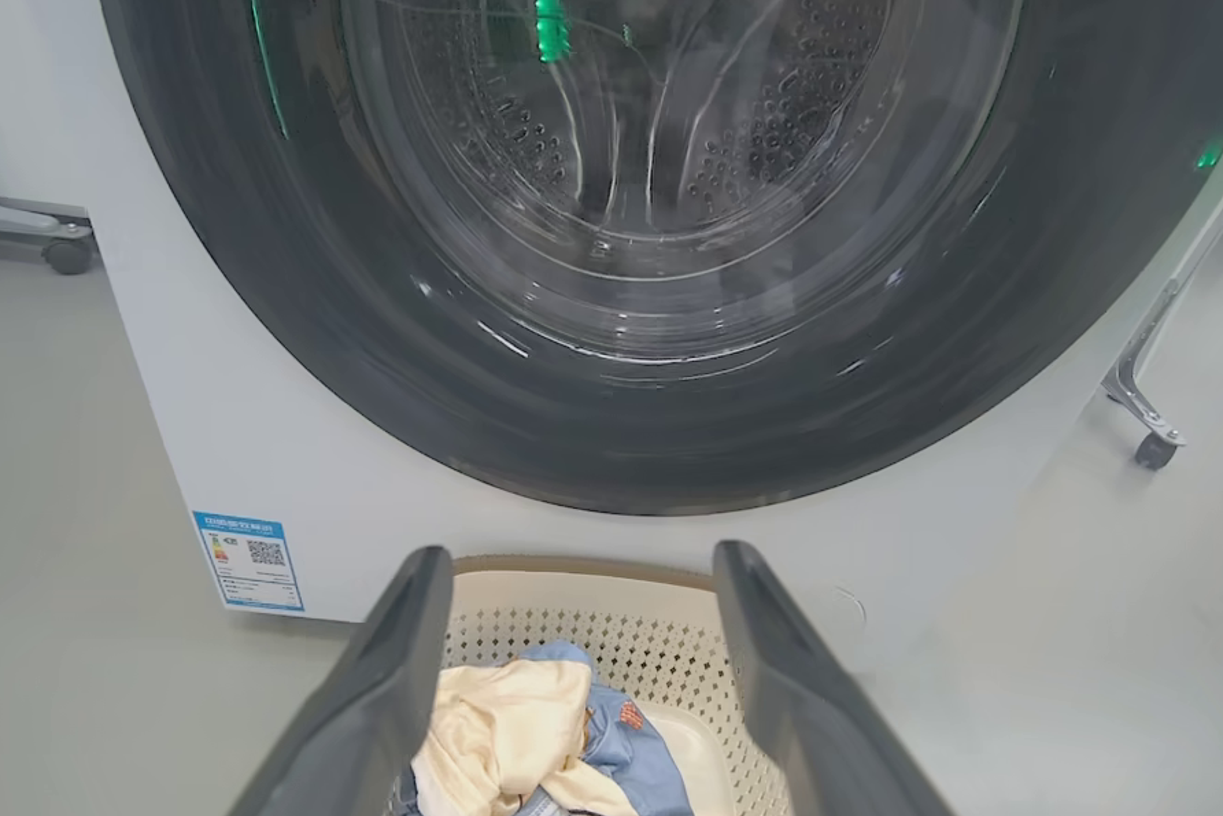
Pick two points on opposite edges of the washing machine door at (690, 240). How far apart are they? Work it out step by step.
Physical size ~ 45.4 cm
Opposite edges: (200, 240), (1166, 240)
Apparent size = 1166 - 200 = 966 px
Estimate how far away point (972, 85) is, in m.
0.294
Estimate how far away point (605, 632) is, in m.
0.522
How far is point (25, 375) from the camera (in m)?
0.790
